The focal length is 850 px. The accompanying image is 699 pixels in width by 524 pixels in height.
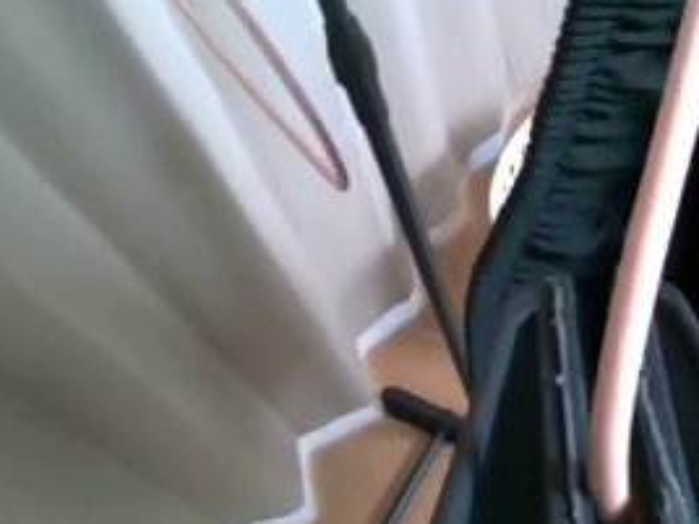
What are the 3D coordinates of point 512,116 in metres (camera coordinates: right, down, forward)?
(0.313, -0.280, 1.629)

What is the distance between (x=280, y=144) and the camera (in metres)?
1.133

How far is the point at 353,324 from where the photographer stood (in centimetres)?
145.4

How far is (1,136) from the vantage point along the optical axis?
2.733 feet

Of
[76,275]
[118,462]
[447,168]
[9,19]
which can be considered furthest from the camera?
[447,168]

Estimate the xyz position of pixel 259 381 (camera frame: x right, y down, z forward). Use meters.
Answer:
(-0.125, 0.176, 1.283)

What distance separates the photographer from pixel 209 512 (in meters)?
1.271

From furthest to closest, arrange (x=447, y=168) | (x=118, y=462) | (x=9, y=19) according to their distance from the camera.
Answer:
(x=447, y=168)
(x=118, y=462)
(x=9, y=19)

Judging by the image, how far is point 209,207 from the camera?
39.50 inches

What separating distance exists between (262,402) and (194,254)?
1.174 ft

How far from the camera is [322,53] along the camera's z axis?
1.076m

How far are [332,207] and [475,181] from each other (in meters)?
0.420

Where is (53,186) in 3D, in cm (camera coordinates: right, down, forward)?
(-27.6, -7.0, 90.3)

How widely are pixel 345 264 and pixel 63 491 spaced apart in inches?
20.96

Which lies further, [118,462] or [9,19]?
[118,462]

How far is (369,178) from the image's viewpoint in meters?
1.273

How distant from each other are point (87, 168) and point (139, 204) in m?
0.074

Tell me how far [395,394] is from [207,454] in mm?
362

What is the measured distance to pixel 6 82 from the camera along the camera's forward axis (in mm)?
803

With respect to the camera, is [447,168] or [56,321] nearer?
[56,321]

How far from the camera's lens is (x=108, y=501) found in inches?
41.85

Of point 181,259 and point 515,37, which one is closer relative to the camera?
point 181,259

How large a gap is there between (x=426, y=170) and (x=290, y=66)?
0.412 metres
